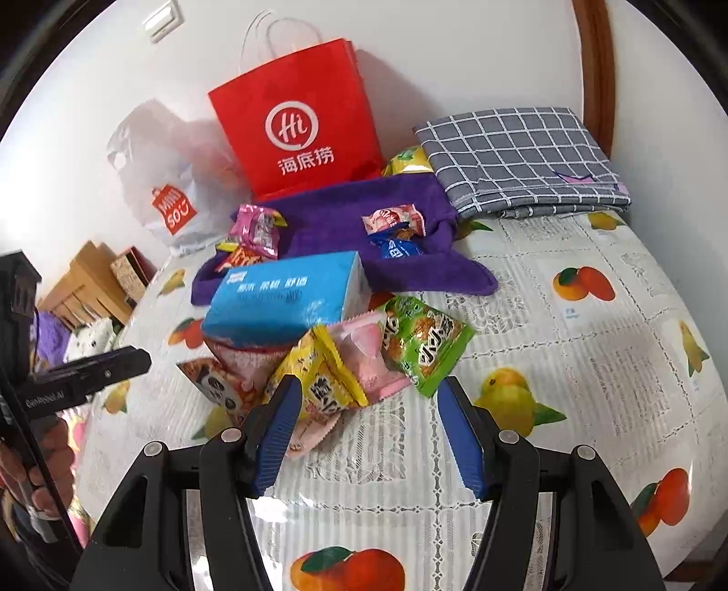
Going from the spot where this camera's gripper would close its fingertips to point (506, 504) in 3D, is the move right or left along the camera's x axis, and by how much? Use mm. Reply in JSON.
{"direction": "right", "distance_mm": 31}

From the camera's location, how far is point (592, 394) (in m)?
0.166

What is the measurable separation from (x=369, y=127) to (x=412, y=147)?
0.326 feet

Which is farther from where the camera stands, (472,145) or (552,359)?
(472,145)

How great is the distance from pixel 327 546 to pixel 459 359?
18.1 centimetres

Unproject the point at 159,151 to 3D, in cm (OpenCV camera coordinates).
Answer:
(-34.5, -26.0, 30.7)

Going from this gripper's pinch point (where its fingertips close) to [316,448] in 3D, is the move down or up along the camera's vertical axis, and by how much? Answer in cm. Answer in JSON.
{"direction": "down", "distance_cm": 7.2}

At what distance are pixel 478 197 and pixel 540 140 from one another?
21.7 centimetres

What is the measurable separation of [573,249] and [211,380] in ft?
1.304

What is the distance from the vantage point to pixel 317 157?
389 millimetres

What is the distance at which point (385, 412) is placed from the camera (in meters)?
0.210

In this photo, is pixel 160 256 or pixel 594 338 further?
pixel 160 256

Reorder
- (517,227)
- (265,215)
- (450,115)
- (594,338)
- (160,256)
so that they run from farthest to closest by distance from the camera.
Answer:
(160,256) > (450,115) > (265,215) > (517,227) > (594,338)

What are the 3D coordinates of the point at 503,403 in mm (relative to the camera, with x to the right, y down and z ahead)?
(102, 71, 188)

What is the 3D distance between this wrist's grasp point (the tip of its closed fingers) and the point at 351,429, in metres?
0.094

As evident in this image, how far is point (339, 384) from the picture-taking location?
0.655ft

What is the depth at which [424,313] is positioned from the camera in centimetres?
20.8

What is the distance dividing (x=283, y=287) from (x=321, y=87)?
29.9 cm

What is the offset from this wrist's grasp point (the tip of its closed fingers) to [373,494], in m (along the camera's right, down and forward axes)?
(0.002, 0.093, 0.036)

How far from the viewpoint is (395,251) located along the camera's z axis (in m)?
0.297

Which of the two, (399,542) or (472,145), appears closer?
(399,542)

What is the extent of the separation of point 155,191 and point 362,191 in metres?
0.383

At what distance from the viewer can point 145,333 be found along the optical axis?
357mm

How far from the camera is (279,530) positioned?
6.10 inches

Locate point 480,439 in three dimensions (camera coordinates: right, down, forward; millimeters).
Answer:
(34, 39, 73)

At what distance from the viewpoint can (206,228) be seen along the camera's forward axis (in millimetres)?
449

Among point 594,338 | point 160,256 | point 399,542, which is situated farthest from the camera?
point 160,256
